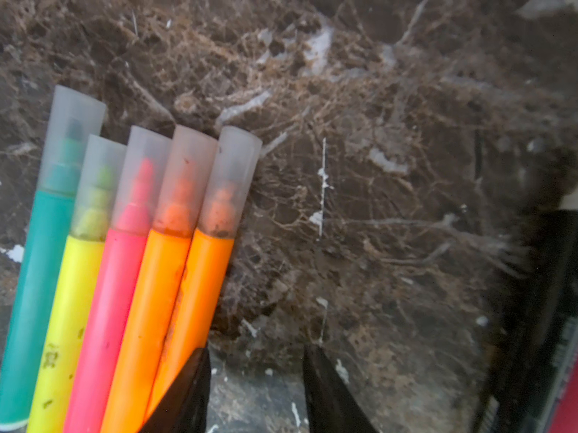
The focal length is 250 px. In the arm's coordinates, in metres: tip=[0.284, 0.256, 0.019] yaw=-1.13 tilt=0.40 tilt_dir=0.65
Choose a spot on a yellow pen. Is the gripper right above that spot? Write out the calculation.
Yellow pen: pixel (103, 157)
Spot straight below the gripper: (259, 347)
Error right in the picture: about -0.057 m
Error up in the picture: about 0.072 m
Picture right, in the arm's axes = (cos(yaw), sin(yaw)) = (cos(-1.13), sin(-1.13)) = (0.427, -0.904)
Picture up, in the arm's axes = (-sin(yaw), cos(yaw)) = (0.904, 0.427)
Move = error right * picture right + error up * picture up = -0.057 * (0.427, -0.904) + 0.072 * (0.904, 0.427) = (0.041, 0.082) m
Target = tip + move = (0.284, 0.256) + (0.041, 0.082) = (0.325, 0.338) m
Length of the move = sqrt(0.041^2 + 0.082^2) = 0.092 m
Lined up (within 0.02 m)? 0.092 >= 0.02, so no
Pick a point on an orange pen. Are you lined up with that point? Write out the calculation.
Orange pen: pixel (194, 148)
Spot straight below the gripper: (259, 347)
Error right in the picture: about -0.022 m
Error up in the picture: about 0.075 m
Picture right, in the arm's axes = (cos(yaw), sin(yaw)) = (cos(-1.13), sin(-1.13)) = (0.427, -0.904)
Picture up, in the arm's axes = (-sin(yaw), cos(yaw)) = (0.904, 0.427)
Move = error right * picture right + error up * picture up = -0.022 * (0.427, -0.904) + 0.075 * (0.904, 0.427) = (0.058, 0.052) m
Target = tip + move = (0.284, 0.256) + (0.058, 0.052) = (0.342, 0.308) m
Length of the move = sqrt(0.058^2 + 0.052^2) = 0.078 m
Lined up (within 0.02 m)? 0.078 >= 0.02, so no
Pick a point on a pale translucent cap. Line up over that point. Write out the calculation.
Pale translucent cap: pixel (76, 117)
Spot straight below the gripper: (259, 347)
Error right in the picture: about -0.069 m
Error up in the picture: about 0.087 m
Picture right, in the arm's axes = (cos(yaw), sin(yaw)) = (cos(-1.13), sin(-1.13)) = (0.427, -0.904)
Picture up, in the arm's axes = (-sin(yaw), cos(yaw)) = (0.904, 0.427)
Move = error right * picture right + error up * picture up = -0.069 * (0.427, -0.904) + 0.087 * (0.904, 0.427) = (0.049, 0.100) m
Target = tip + move = (0.284, 0.256) + (0.049, 0.100) = (0.333, 0.356) m
Length of the move = sqrt(0.049^2 + 0.100^2) = 0.111 m
Lined up before moving (within 0.02 m)? 0.111 >= 0.02, so no
